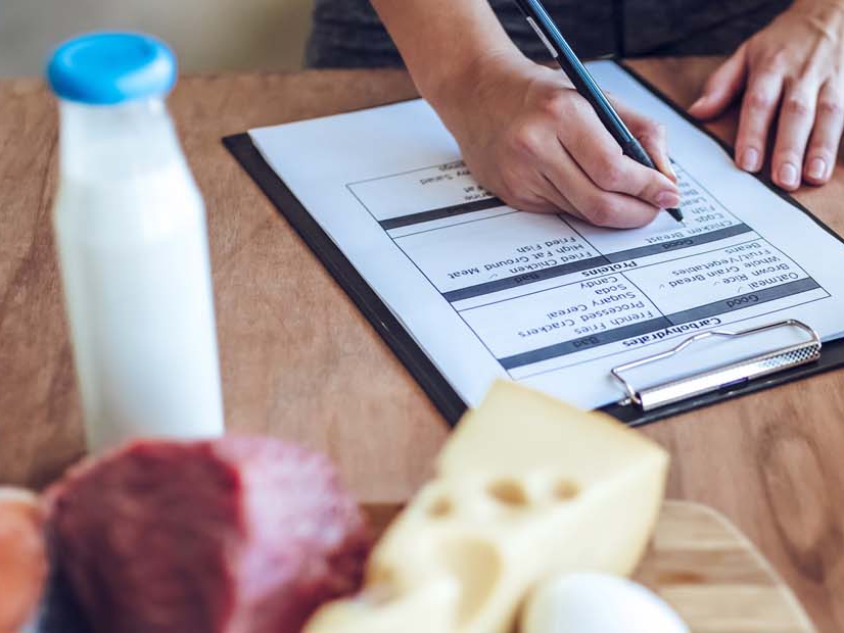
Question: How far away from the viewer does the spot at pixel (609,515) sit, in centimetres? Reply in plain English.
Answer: The depth of the spot at pixel (609,515) is 78.5 centimeters.

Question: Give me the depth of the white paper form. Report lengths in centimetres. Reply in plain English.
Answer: The white paper form appears at a camera distance of 107.2 centimeters.

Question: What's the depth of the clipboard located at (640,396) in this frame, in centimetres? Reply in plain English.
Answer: The distance from the camera to the clipboard located at (640,396) is 93.8 centimeters.

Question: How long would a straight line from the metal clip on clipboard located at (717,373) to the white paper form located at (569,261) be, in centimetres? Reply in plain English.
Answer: A straight line from the metal clip on clipboard located at (717,373) to the white paper form located at (569,261) would be 14.9 centimeters long.

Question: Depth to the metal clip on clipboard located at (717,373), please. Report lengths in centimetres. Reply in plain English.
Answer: The metal clip on clipboard located at (717,373) lies at roughly 95.8 centimeters from the camera.

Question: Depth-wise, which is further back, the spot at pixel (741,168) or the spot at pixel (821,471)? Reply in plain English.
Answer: Of the spot at pixel (741,168) and the spot at pixel (821,471), the one farther from the camera is the spot at pixel (741,168).

